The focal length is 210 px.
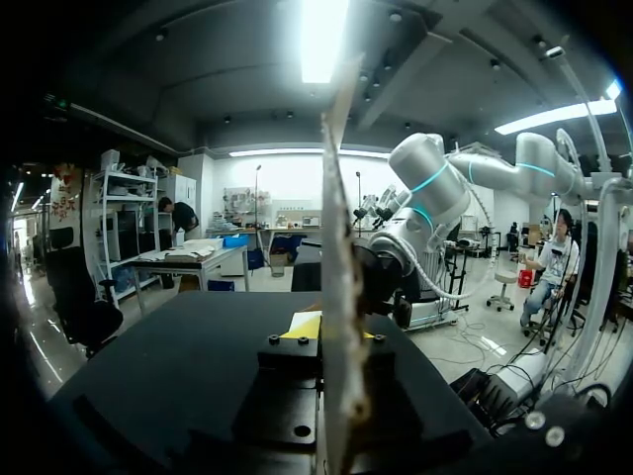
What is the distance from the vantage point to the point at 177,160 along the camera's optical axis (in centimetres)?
351.6

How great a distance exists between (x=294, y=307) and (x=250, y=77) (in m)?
3.470

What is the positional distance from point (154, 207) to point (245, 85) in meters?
2.445

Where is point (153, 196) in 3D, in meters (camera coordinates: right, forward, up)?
(-2.637, 2.315, 0.746)

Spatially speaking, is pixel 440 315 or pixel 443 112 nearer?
pixel 440 315

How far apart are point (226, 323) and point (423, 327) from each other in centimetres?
162.0

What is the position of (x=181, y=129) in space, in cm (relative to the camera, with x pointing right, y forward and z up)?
(-284.0, 288.1, 228.2)

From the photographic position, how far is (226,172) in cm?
428.0

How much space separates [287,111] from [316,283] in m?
3.928

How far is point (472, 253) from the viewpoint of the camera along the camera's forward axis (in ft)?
14.905

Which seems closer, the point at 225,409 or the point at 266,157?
the point at 225,409

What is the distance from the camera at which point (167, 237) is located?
109.03 inches

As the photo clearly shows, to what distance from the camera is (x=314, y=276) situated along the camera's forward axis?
1.129 metres

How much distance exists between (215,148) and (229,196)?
1.177 meters

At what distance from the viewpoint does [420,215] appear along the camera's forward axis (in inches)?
16.17

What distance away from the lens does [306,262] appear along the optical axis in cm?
113.7

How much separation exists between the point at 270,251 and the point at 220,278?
123.9 centimetres

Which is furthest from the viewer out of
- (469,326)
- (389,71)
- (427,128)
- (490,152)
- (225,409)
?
(427,128)

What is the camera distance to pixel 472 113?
110.17 inches

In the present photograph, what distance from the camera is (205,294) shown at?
64.1 cm

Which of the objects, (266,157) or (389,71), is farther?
(266,157)

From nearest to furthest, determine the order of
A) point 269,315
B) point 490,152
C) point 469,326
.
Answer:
point 269,315, point 469,326, point 490,152

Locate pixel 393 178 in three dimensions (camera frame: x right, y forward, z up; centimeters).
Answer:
(165.9, 477.1, 163.8)
